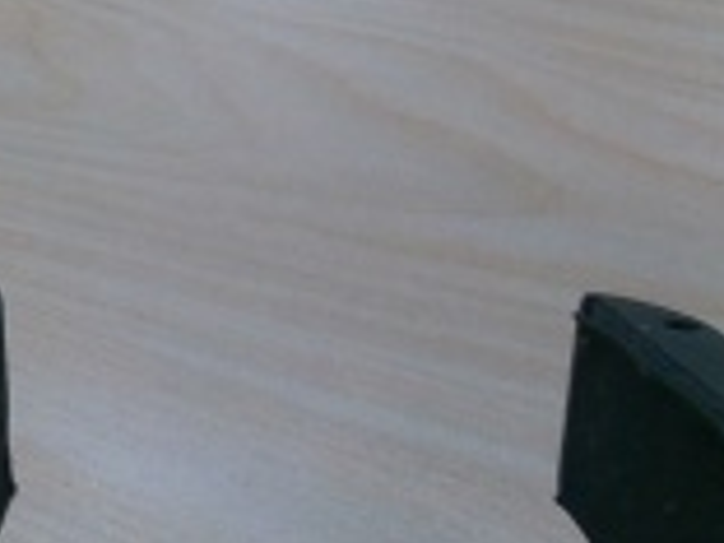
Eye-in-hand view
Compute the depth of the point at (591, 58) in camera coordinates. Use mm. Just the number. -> 194
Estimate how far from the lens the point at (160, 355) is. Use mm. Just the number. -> 161
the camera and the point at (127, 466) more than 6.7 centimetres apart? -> yes
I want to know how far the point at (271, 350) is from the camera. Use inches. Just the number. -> 6.3
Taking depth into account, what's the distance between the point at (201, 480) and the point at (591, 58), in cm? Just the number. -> 10.6
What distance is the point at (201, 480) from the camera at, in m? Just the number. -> 0.148
